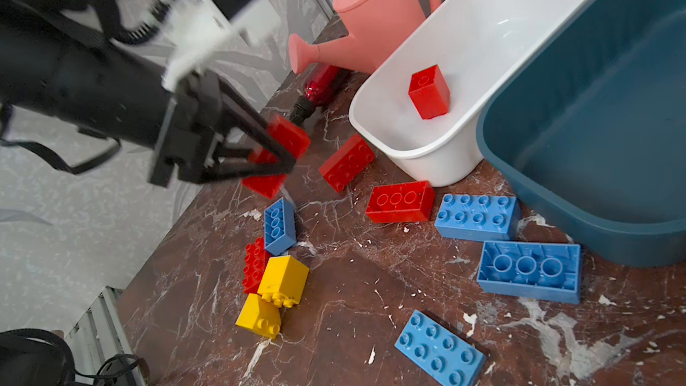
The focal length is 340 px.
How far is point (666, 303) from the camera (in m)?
0.203
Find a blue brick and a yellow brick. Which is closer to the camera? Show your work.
Blue brick: at (433, 348), depth: about 25.1 cm
Yellow brick: at (284, 276), depth: about 34.6 cm
Depths: 25.1 < 34.6
Closer to the camera: blue brick
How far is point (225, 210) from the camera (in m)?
0.551
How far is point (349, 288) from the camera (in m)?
0.336
